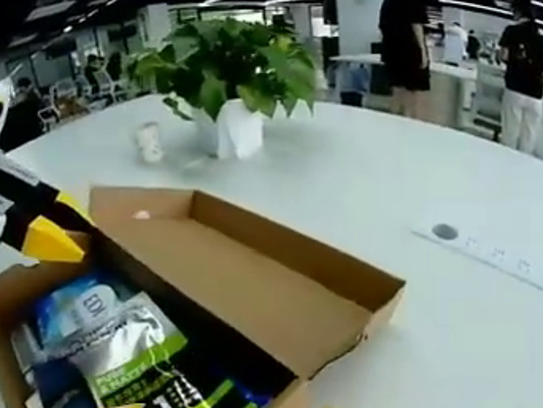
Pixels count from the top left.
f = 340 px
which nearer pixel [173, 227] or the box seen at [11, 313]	The box seen at [11, 313].
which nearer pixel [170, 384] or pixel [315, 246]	Pixel [170, 384].
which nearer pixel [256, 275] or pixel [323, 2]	Pixel [256, 275].
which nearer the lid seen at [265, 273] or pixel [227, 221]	The lid seen at [265, 273].
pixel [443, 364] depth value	250 mm.
